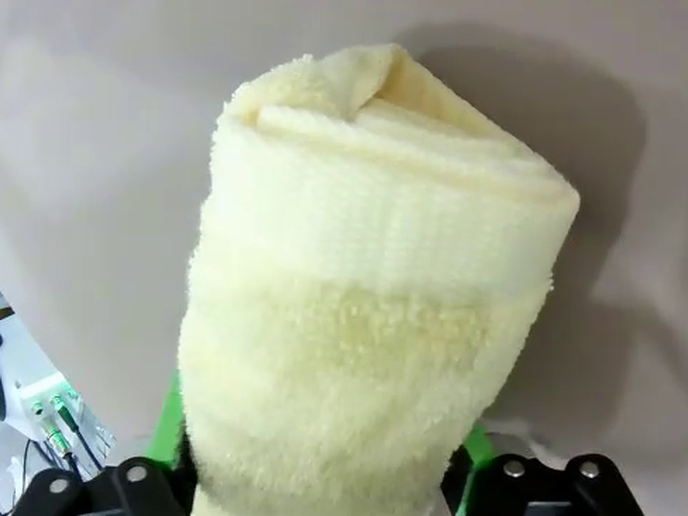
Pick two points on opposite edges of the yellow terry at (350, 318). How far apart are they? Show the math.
Real size ≈ 7.3 cm
Edge pixels: (188, 289), (521, 349)
Size in pixels = √((521 - 188)² + (349 - 289)²) = 338 px
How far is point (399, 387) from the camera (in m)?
0.10
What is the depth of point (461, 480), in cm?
10.7
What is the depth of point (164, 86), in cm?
20.5
